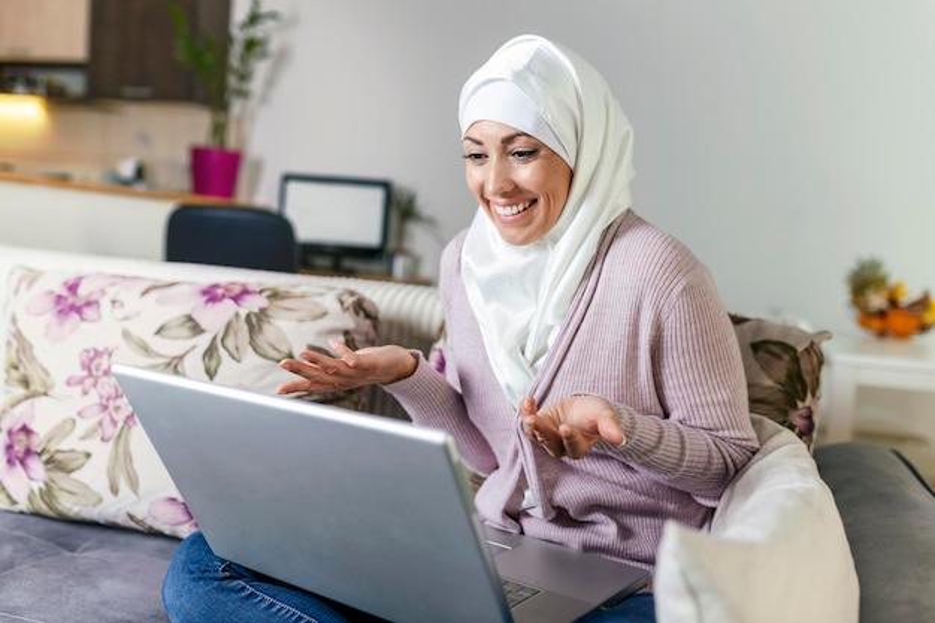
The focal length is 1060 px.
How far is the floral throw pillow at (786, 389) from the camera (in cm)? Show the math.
Edges: (808, 332), (808, 449)
True size ≈ 17.5 cm
Size in the image = 449 - 332 = 117 px
Distance from the camera = focal length × true size / size in the image = 1060 × 17.5 / 117 = 158.5 cm
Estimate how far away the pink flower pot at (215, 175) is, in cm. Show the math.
Edges: (216, 147), (216, 197)
True size ≈ 24.1 cm
Size in the image = 197 - 147 = 50 px
Distance from the camera = focal length × true size / size in the image = 1060 × 24.1 / 50 = 510.9 cm
